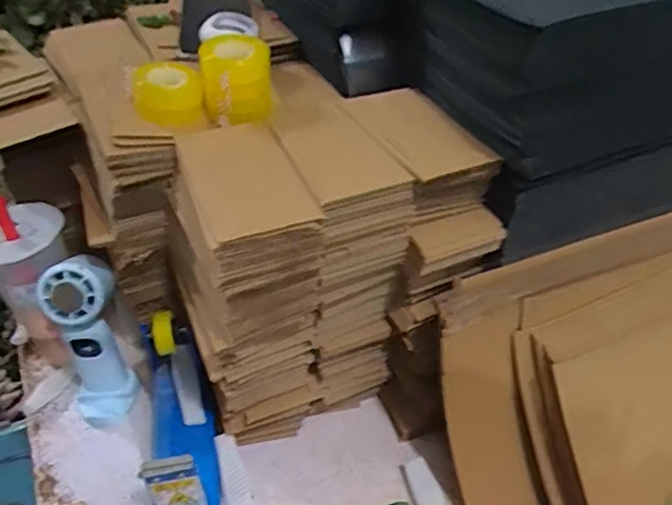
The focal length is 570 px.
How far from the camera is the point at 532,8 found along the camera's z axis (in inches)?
18.48

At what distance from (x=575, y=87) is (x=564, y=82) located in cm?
1.3

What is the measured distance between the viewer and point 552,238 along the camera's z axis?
1.739 ft

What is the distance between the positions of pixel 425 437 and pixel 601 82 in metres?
0.387

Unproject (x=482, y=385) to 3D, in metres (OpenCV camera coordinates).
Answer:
(0.132, 0.120, 0.519)

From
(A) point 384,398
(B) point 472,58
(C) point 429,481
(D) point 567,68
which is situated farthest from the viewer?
(A) point 384,398

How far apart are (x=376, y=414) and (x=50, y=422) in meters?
0.362

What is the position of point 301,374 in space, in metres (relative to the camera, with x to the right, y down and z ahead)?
(-0.035, 0.122, 0.574)

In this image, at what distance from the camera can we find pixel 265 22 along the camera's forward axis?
72.4 centimetres

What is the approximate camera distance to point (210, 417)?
59.5 cm

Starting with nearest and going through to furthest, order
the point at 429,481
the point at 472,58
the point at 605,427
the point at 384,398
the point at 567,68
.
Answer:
the point at 567,68 < the point at 472,58 < the point at 605,427 < the point at 429,481 < the point at 384,398

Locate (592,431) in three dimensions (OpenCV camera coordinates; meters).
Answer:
(0.223, 0.156, 0.499)

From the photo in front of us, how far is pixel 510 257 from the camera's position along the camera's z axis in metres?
0.518

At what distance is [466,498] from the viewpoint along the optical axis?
54.3 centimetres

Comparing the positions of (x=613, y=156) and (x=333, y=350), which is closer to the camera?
(x=613, y=156)

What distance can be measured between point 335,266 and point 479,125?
170 millimetres

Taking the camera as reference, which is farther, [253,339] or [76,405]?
[76,405]

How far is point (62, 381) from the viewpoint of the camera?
2.199ft

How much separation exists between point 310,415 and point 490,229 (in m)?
0.290

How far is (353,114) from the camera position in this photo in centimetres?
59.1

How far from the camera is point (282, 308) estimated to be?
1.551ft

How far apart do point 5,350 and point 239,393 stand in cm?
155.7

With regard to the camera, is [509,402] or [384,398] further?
[384,398]
